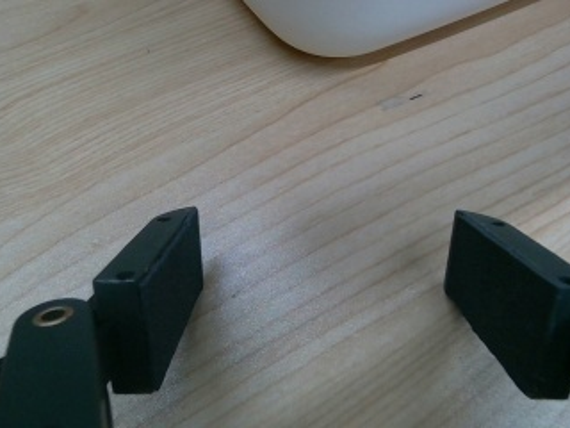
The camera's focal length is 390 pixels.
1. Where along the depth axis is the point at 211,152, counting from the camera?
The camera is 5.0 in from the point at 211,152.
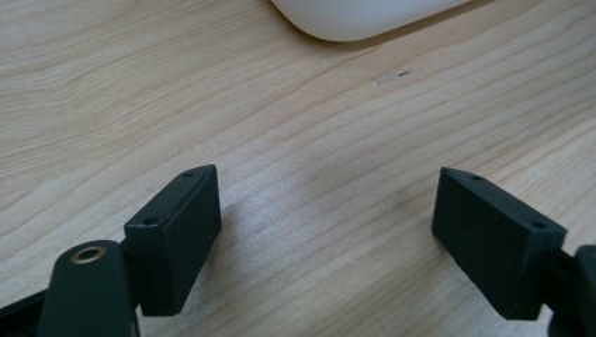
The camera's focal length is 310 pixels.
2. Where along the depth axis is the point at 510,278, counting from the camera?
The camera is 2.4 in from the point at 510,278.
